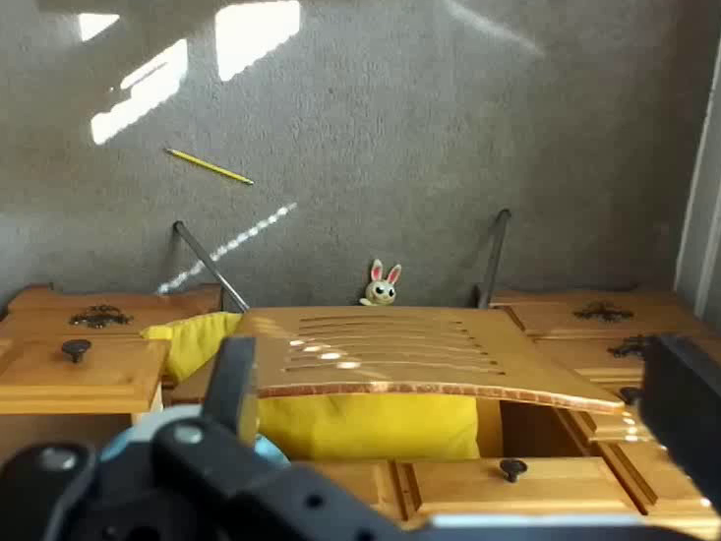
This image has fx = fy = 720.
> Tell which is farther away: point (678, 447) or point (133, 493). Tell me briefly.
That would be point (678, 447).
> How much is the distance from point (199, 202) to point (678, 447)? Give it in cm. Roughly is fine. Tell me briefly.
My estimate is 128 centimetres.
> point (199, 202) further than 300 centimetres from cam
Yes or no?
no
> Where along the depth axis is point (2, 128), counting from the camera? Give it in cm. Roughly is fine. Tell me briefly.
That's 129 centimetres.
